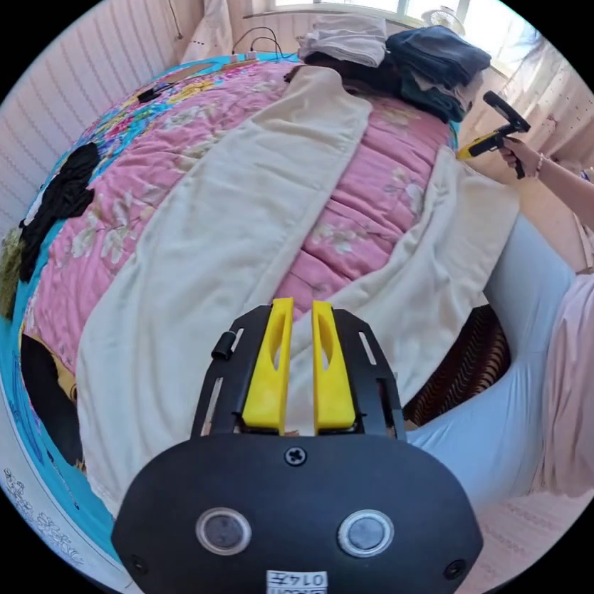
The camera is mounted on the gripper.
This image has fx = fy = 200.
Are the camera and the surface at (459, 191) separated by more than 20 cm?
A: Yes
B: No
A

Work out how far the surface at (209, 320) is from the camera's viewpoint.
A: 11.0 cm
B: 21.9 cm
B

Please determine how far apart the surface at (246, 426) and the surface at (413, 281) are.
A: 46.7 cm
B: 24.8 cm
B

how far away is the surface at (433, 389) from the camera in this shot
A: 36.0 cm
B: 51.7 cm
A

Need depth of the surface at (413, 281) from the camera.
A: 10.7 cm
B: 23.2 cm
B

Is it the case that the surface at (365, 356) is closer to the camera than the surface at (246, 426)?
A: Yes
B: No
B

